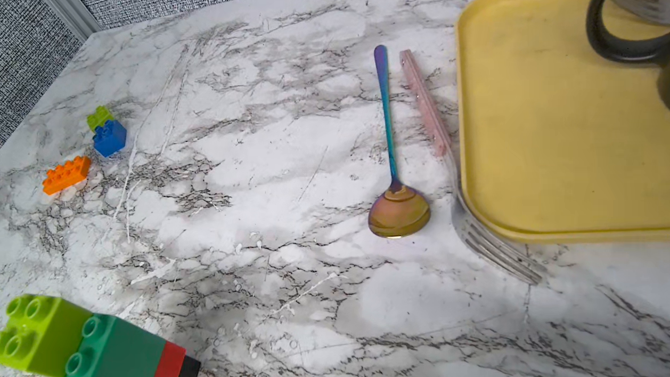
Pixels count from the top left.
Q1. Grasp planning: width of the lime brick near (35, 343)?
A1. Roughly 3.5 centimetres

Q2. Next: the lime brick near (35, 343) or the orange brick near (67, 174), which is closer to the camera?
A2. The lime brick

Q3. Measure the orange brick near (67, 174) to the spoon near (401, 212), straight line.
A3. Roughly 42.7 centimetres

